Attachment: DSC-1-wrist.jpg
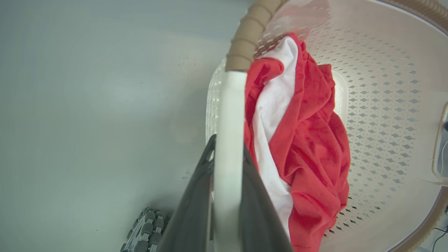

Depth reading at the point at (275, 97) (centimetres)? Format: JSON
{"answer_cm": 14.4}
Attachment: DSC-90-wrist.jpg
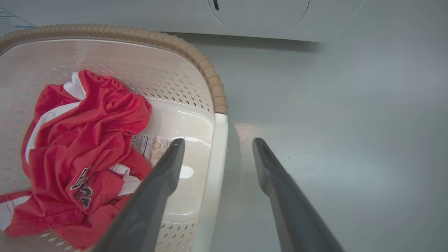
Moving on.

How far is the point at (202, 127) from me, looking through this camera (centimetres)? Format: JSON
{"answer_cm": 24.5}
